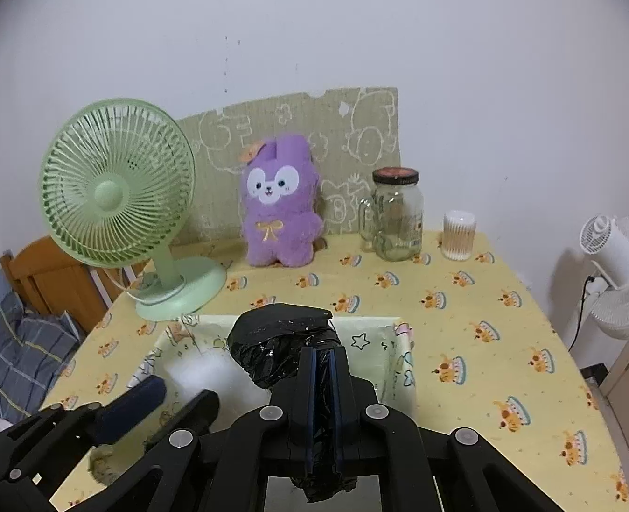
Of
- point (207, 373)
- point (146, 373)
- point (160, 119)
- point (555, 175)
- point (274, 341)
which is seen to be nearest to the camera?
point (274, 341)

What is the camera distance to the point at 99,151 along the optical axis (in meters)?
0.245

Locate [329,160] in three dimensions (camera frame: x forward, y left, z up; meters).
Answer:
(0.504, -0.027, 0.173)

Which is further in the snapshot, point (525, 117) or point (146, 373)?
point (525, 117)

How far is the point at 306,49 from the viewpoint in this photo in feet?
1.336

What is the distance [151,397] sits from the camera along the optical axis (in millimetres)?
126

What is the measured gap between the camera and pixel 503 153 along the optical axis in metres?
0.450

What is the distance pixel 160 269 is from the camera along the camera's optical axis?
42.2 centimetres

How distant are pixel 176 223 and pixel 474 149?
0.520 meters

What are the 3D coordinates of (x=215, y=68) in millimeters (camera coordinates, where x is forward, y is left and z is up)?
(428, 183, 352)

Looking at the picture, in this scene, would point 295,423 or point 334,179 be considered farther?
point 334,179

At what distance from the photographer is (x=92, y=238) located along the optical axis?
271mm

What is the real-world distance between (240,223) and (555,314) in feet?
2.909

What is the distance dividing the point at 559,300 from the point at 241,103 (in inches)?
36.22

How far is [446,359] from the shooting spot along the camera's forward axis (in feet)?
0.872

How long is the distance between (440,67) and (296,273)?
450mm

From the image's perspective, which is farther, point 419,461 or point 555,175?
point 555,175

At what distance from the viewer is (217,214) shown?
1.878ft

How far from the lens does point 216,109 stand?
46.8cm

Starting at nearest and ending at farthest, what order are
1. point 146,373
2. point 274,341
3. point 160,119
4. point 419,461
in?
point 419,461
point 274,341
point 146,373
point 160,119

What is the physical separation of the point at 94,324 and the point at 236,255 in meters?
0.666

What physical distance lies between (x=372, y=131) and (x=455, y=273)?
0.278 metres

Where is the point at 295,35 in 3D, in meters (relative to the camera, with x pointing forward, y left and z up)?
(0.395, 0.036, 0.388)
